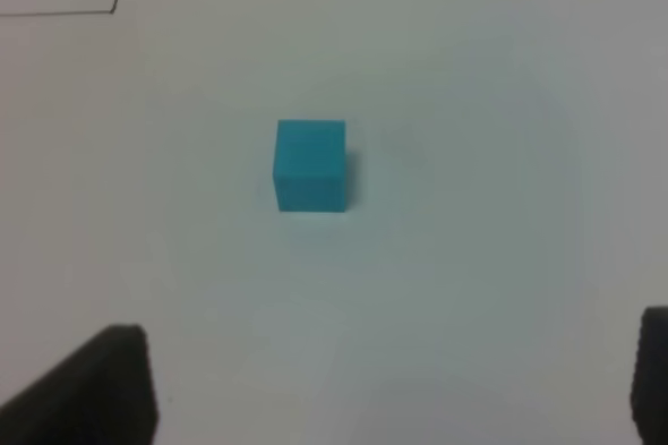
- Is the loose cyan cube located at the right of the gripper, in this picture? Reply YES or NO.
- NO.
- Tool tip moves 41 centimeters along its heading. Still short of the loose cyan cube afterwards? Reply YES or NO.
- NO.
